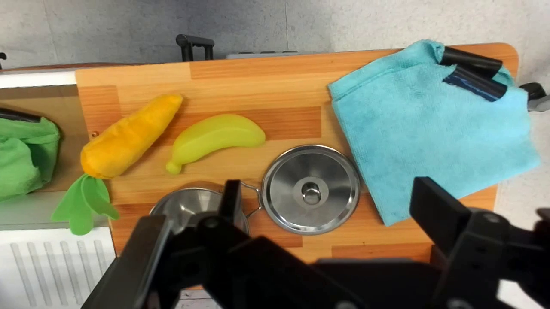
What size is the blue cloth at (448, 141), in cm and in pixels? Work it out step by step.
Actual size ≈ 13.9 cm
Opposite edges: (410, 46), (470, 193)
Apparent size = sqrt((470 - 410)^2 + (193 - 46)^2) = 159 px
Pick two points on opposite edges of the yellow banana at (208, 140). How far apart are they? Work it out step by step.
Actual size ≈ 8.1 cm
Opposite edges: (171, 153), (256, 124)
Apparent size = sqrt((256 - 171)^2 + (153 - 124)^2) = 90 px
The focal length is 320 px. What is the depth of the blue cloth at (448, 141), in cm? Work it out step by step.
Distance from the camera = focal length * actual size / apparent size = 320 * 13.9 / 159 = 28.0 cm
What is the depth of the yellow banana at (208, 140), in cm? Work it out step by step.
Distance from the camera = focal length * actual size / apparent size = 320 * 8.1 / 90 = 28.8 cm
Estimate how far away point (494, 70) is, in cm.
24.5
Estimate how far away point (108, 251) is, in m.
0.356
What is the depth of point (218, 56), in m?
0.821
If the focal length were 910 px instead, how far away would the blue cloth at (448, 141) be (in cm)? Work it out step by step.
Distance from the camera = focal length * actual size / apparent size = 910 * 13.9 / 159 = 79.6 cm
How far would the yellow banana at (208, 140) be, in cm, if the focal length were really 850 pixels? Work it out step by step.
Distance from the camera = focal length * actual size / apparent size = 850 * 8.1 / 90 = 76.5 cm
